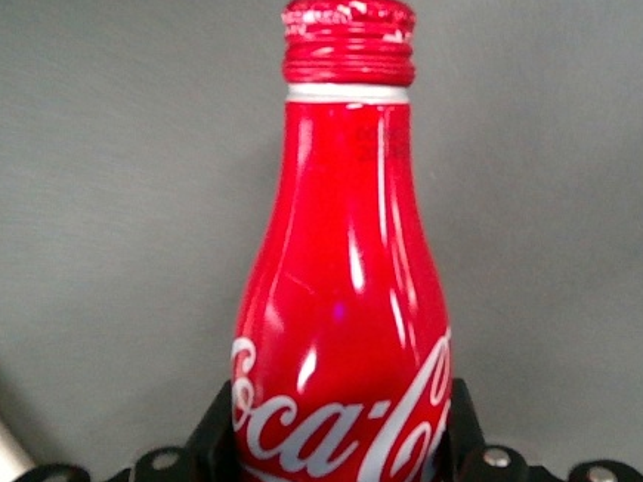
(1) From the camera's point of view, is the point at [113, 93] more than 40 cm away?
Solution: No
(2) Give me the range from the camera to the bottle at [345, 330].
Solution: 11.5 cm from the camera.
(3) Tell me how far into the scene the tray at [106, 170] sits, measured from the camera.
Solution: The camera can't see the tray from here.
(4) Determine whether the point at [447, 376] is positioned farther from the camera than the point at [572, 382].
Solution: No
